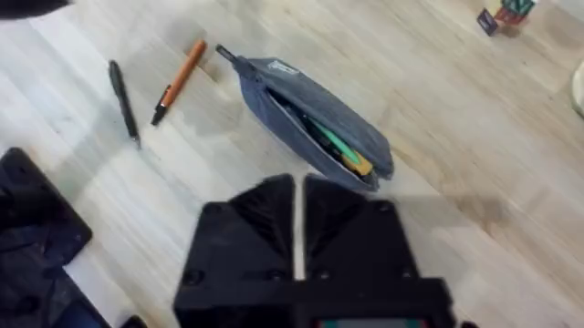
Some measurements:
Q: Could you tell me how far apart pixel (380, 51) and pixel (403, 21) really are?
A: Just about 52 millimetres.
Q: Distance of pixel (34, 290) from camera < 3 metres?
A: Yes
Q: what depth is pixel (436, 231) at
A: 417 millimetres, roughly.
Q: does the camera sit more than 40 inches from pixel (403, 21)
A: No
